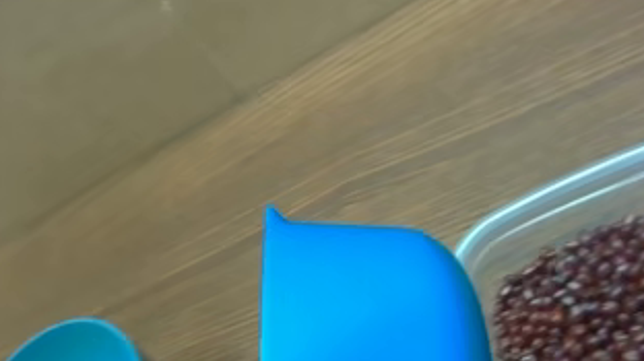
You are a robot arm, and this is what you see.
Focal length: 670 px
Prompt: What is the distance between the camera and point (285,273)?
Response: 13.7 cm

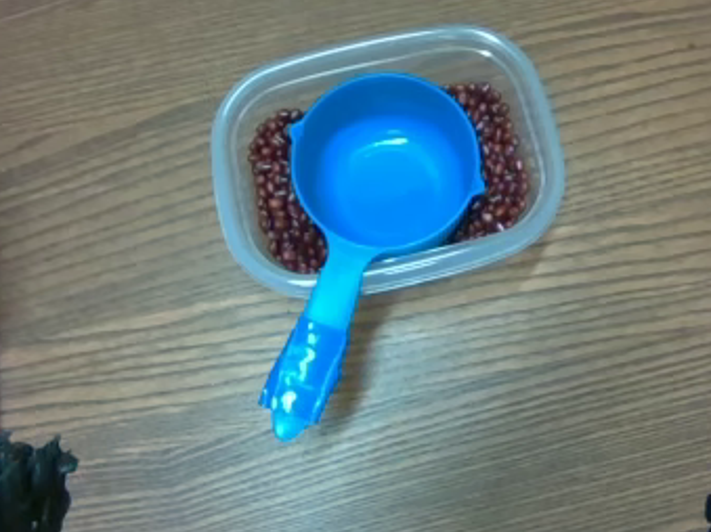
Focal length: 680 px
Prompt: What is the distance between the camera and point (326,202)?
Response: 34.4 cm

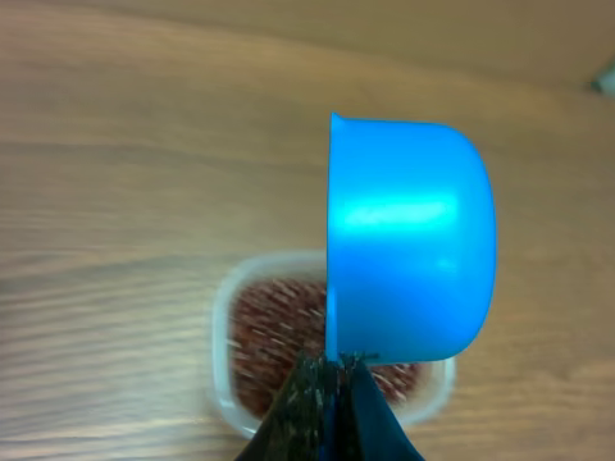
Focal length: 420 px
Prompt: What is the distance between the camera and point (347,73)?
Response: 45.9 cm

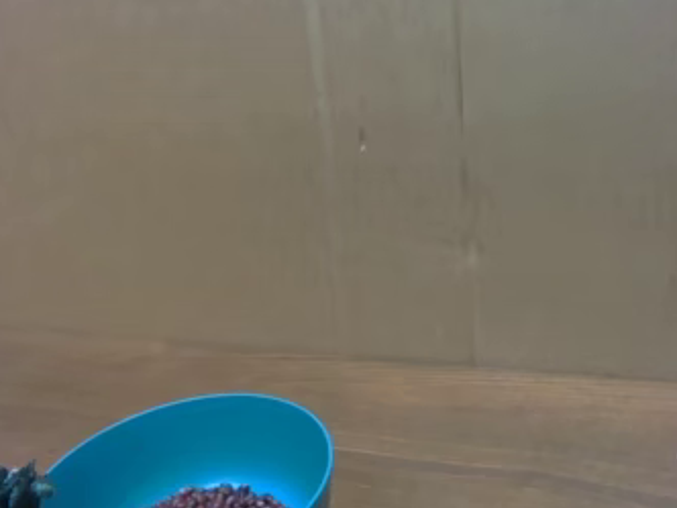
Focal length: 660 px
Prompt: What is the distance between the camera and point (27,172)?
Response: 82.9 cm

